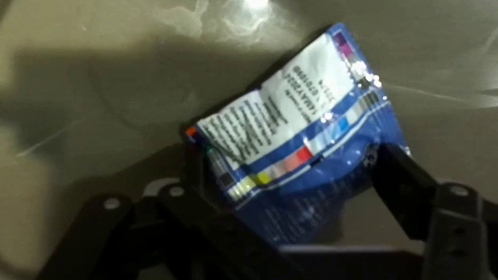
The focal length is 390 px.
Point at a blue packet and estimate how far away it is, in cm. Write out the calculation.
Pixel: (289, 142)
Opposite edges: (226, 200), (383, 89)
Span in pixels = √((383 − 226)² + (200 − 89)²) = 192 px
Real span ≈ 7.7 cm
Distance = focal length × real span / span in pixels = 390 × 7.7 / 192 = 15.6 cm
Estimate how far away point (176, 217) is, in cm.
10.8
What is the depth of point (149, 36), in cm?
16.4
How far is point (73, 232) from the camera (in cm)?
10.0
